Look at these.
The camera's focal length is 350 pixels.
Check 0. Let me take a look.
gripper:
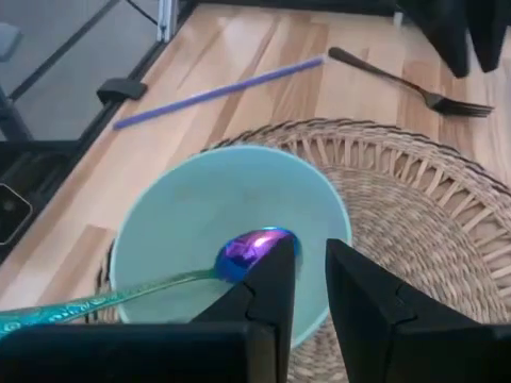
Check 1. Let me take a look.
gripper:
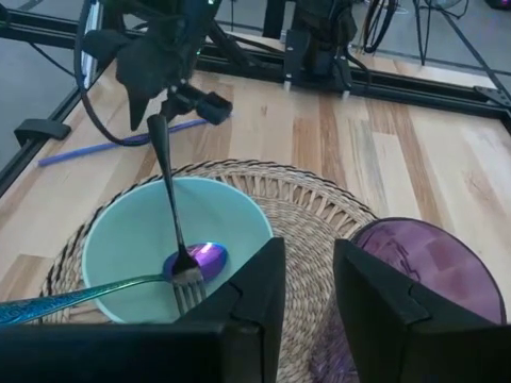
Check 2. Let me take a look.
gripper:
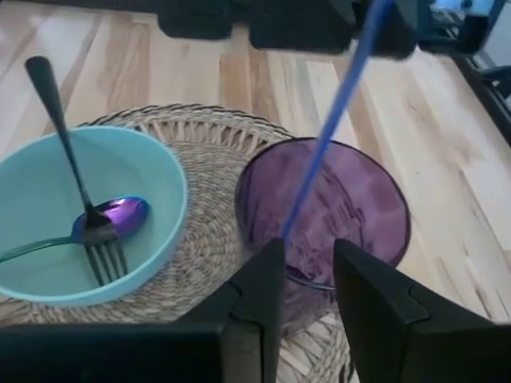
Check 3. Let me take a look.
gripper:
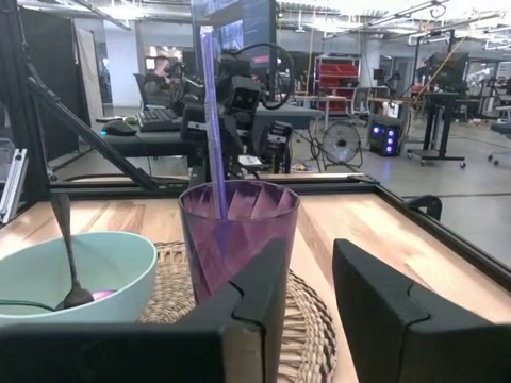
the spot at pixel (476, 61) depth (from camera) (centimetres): 496
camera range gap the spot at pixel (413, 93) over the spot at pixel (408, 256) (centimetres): 448
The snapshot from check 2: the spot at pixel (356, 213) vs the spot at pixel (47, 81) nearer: spot at pixel (356, 213)
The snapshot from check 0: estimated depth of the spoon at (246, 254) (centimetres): 25
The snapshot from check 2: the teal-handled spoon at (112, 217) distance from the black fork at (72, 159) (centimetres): 6
